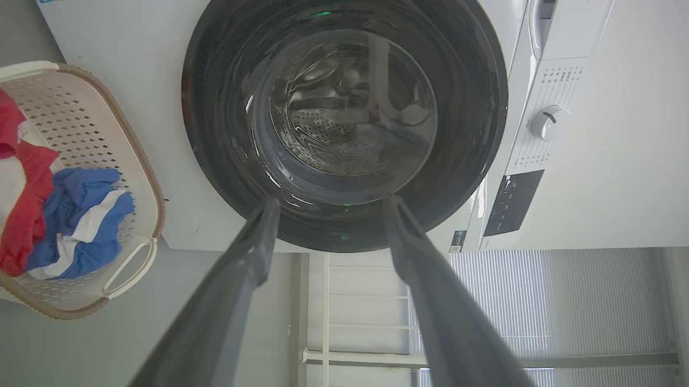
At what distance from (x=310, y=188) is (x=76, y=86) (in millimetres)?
383

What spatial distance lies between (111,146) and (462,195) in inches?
22.97

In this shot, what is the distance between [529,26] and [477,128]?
15.4 cm

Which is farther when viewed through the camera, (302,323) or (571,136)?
(302,323)

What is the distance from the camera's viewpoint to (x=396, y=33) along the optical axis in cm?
36.7

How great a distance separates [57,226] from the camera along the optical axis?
14.44 inches

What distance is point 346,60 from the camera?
422 mm

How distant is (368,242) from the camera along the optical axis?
527mm

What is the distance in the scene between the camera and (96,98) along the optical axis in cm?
36.6

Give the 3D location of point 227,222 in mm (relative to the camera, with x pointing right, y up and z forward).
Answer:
(-253, -81, 588)

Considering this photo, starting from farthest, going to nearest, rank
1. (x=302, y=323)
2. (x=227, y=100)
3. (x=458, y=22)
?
(x=302, y=323) → (x=227, y=100) → (x=458, y=22)

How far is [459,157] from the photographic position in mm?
425

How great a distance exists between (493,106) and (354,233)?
1.054 feet

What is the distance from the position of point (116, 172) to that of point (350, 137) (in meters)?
0.409

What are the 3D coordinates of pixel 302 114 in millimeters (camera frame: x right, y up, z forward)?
(-73, 132, 487)

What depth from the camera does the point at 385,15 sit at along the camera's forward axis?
0.345m

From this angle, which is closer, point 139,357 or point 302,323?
point 139,357

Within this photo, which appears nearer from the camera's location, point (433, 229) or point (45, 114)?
point (45, 114)

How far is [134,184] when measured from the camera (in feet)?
1.498

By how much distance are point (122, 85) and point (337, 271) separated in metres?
1.900

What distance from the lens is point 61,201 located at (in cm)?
38.0

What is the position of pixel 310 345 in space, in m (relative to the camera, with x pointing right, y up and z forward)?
(-0.249, -1.252, 2.059)

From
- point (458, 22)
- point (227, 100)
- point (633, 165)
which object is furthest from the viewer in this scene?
point (633, 165)
